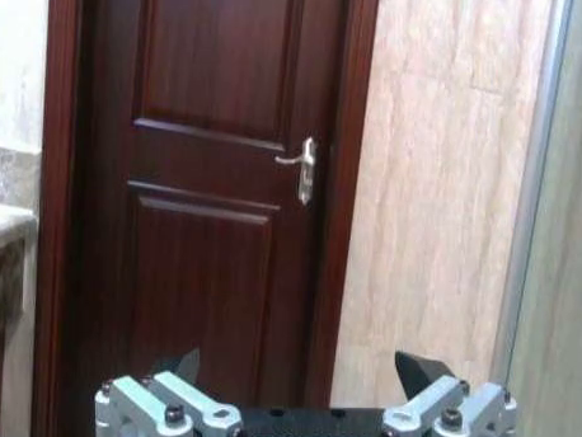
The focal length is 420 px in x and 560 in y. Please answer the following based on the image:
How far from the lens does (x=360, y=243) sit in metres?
1.127

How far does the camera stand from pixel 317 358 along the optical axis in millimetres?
1153

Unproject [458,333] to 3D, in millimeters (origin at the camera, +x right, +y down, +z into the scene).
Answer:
(471, 244, 1184)

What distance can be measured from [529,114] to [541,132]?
2.03 inches

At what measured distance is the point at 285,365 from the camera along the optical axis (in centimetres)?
123.3

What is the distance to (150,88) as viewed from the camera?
3.664 feet

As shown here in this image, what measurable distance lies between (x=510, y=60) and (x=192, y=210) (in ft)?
2.993

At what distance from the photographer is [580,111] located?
1.103m

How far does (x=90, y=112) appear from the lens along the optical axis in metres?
1.092

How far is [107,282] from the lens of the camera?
45.25 inches

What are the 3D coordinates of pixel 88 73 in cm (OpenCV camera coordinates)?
(-52.3, -28.1, 105.5)

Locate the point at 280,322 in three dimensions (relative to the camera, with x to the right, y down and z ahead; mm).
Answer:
(-33, 229, 1219)

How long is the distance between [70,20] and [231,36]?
39.7 centimetres

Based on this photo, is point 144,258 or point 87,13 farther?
point 144,258

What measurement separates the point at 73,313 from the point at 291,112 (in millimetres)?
728

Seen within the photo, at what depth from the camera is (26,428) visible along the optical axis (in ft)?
3.460

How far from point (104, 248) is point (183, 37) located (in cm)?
48.7

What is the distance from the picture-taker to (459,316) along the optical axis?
118.0 centimetres

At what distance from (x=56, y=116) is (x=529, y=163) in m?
1.237

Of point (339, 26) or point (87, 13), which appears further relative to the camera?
point (339, 26)
